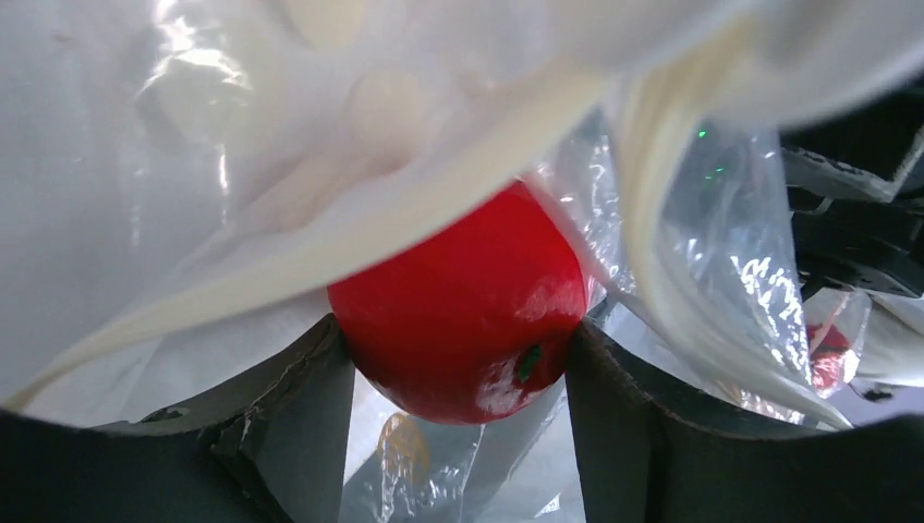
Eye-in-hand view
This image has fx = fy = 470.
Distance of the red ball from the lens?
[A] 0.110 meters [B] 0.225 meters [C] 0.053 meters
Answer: A
